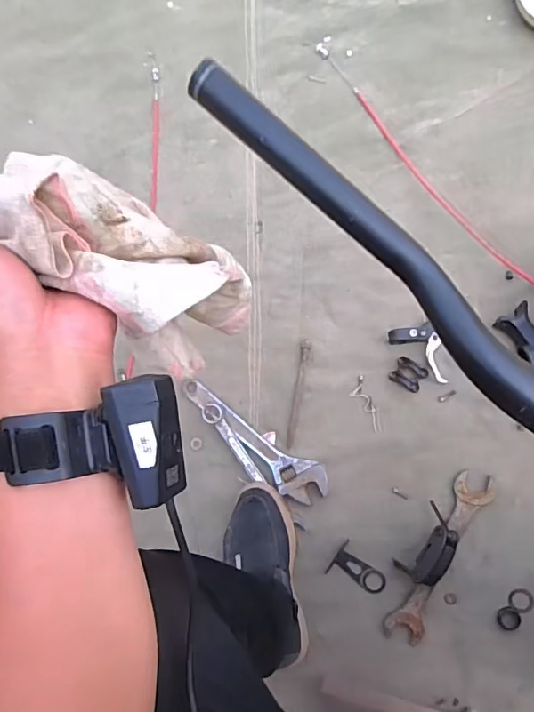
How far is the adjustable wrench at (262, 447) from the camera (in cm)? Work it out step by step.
Edges: (182, 392), (328, 491)
Actual size parallel to the image plane ≈ 27.7 cm
Size in the image = sqrt((328 - 182)^2 + (491 - 392)^2) = 176 px
Focal length ≈ 510 px
Depth = focal length * actual size / size in the image = 510 * 27.7 / 176 = 80.3 cm
